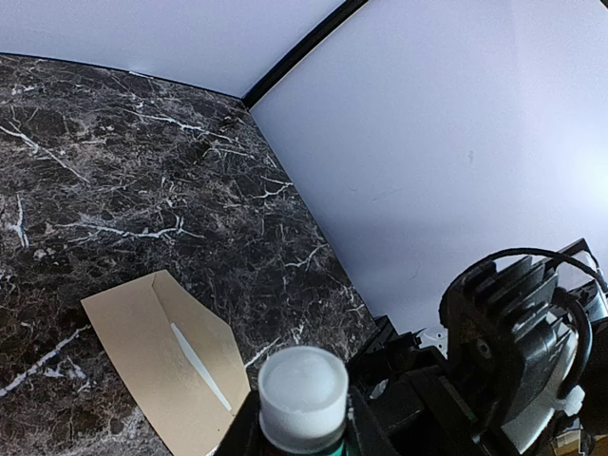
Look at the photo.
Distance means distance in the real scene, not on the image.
direct distance the point at (x=452, y=59)–the point at (x=262, y=53) ... 485 mm
depth of the point at (x=262, y=53) ... 782 mm
the point at (x=94, y=17) distance from lens ... 418 mm
depth of the point at (x=252, y=351) ... 442 mm
